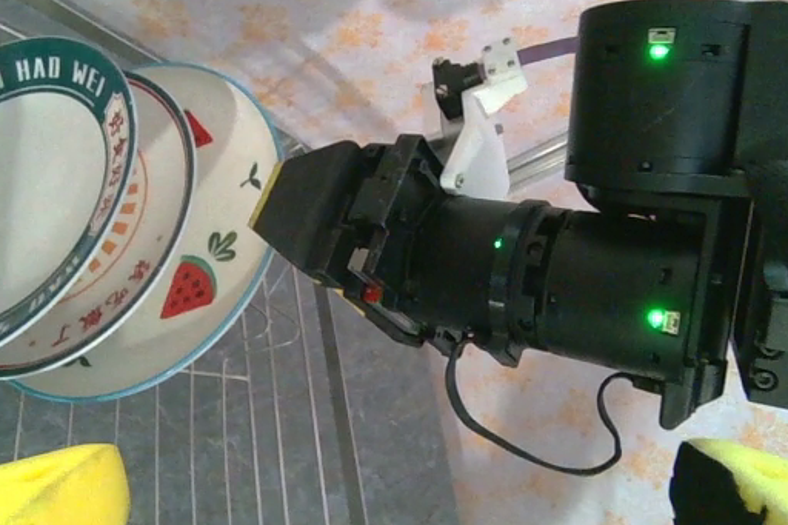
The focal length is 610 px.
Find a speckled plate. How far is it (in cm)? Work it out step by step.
Location: (139, 247)
Edge pixels: (30, 373), (181, 109)
Size in the image = √((181 - 30)² + (373 - 109)²) = 304 px
Real size ≈ 15.0 cm
Depth = focal length · real size / size in the image = 610 · 15.0 / 304 = 30.1 cm
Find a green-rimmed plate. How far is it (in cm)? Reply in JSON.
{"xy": [22, 139], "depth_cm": 31.7}
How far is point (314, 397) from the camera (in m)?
0.590
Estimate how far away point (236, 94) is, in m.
0.353
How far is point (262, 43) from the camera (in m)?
0.607
